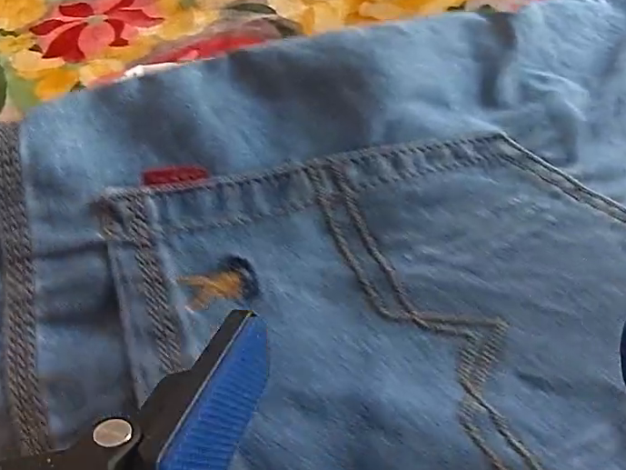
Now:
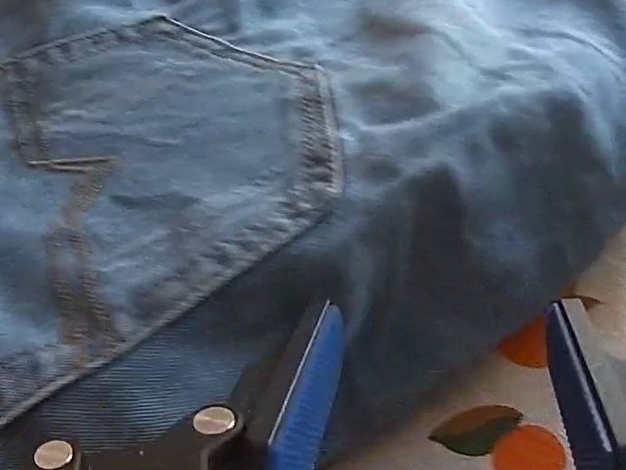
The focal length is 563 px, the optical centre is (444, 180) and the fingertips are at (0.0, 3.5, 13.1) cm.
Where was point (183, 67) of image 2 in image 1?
[541, 209]
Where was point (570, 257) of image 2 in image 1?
out of view
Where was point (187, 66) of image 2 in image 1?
[546, 208]
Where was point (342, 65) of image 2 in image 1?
out of view
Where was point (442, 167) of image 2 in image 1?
out of view
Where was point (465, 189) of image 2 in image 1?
out of view
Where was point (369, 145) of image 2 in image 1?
out of view
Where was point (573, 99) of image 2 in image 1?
out of view
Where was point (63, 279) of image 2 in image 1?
out of view
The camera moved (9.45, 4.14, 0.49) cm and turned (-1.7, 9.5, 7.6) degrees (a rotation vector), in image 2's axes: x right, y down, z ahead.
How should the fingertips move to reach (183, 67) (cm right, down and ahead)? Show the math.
Match in image 1: (541, 209)
Lens distortion: too large to triangulate
Depth ≈ 18.0 cm
Right of the camera ≈ -9.2 cm
Down from the camera ≈ -4.0 cm
From the fingertips = (right, down, depth) - fingertips = (-9.2, -4.0, 18.0) - (0.0, 3.5, 13.1) = (-9.2, -7.5, 4.9) cm
Would closing now pinch that exact spot? no
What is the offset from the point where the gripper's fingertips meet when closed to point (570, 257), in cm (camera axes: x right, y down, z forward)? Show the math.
Match in image 1: out of view, so can't triangulate
Depth ≈ 16.9 cm
Right of the camera = (x - centre x) × depth / focal length = (570 - 444) × 16.9 / 563 = 3.8 cm
Down from the camera = (y - centre y) × depth / focal length = (257 - 180) × 16.9 / 563 = 2.3 cm
From the fingertips = (right, down, depth) - fingertips = (3.8, 2.3, 16.9) - (0.0, 3.5, 13.1) = (3.8, -1.2, 3.8) cm
Would closing now pinch that exact spot? no
